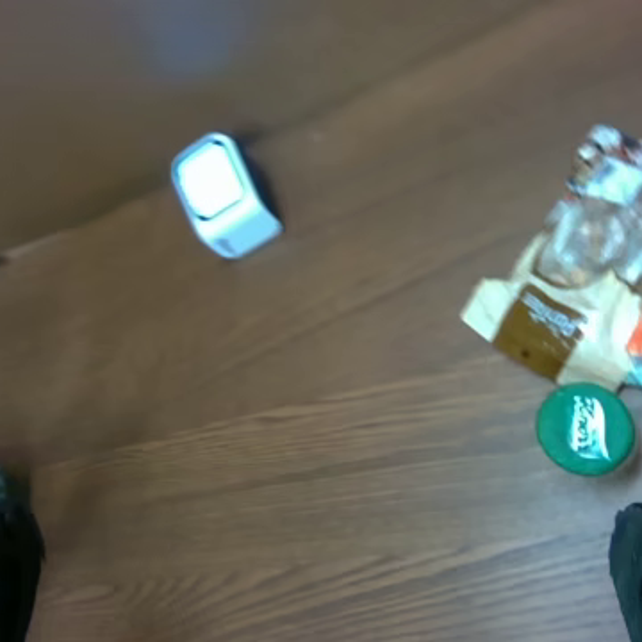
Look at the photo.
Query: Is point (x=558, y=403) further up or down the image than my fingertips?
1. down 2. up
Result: 2
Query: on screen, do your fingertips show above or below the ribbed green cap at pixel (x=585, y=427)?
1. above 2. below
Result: 2
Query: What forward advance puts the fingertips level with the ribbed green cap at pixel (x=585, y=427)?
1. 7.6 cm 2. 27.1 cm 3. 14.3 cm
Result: 2
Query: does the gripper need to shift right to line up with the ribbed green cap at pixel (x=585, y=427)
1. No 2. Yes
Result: 2
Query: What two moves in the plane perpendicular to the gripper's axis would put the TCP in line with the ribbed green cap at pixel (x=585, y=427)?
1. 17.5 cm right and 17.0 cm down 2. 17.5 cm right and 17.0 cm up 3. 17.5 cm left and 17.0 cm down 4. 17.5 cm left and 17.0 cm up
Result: 1
